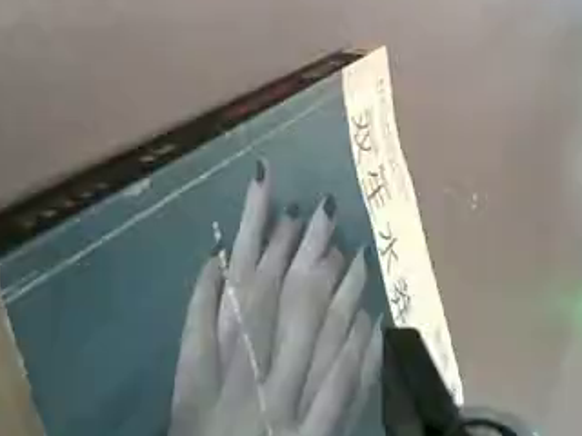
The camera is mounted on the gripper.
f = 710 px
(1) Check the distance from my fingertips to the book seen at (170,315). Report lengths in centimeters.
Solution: That's about 1.1 centimeters.
